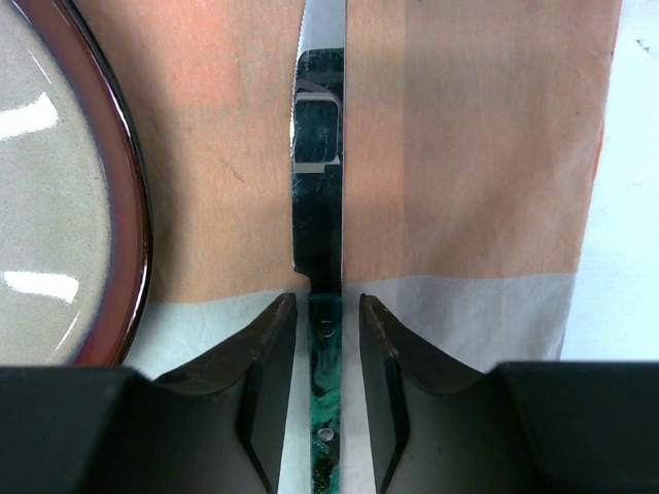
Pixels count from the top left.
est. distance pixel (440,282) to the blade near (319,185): 0.06 metres
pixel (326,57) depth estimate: 0.12 metres
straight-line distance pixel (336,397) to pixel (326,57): 0.12 metres
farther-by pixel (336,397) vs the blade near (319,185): 0.02 metres
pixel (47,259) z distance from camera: 0.13 metres
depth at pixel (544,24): 0.13 metres
